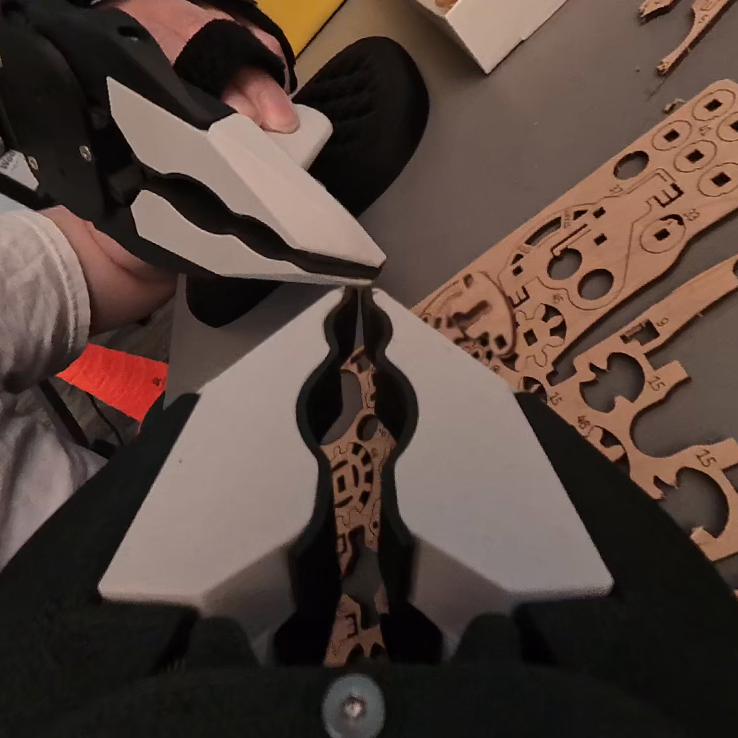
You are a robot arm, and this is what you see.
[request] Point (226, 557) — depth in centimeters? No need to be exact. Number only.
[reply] 7
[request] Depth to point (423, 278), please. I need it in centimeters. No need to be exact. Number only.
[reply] 21
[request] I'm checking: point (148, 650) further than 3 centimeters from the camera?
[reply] yes
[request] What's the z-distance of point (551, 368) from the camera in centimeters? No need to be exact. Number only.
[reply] 15
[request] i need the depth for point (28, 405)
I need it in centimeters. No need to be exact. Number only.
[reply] 133
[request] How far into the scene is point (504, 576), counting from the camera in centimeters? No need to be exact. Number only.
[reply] 7
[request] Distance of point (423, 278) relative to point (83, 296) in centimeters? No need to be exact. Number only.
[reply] 31
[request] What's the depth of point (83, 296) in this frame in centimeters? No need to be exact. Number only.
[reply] 40
